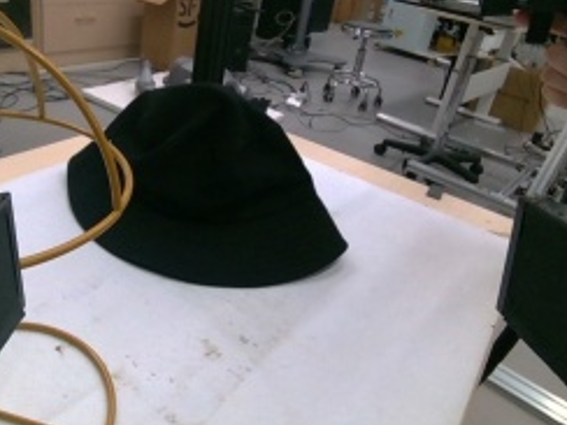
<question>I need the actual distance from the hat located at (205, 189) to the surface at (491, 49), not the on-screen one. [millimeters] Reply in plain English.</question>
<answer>Just about 3317 millimeters.</answer>
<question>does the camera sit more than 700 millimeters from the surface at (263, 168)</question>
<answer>no</answer>
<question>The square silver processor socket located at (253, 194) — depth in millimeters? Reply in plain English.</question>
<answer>I can't find the square silver processor socket in this picture.</answer>
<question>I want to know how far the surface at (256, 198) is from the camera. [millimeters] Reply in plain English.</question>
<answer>It's roughly 511 millimeters from the lens.</answer>
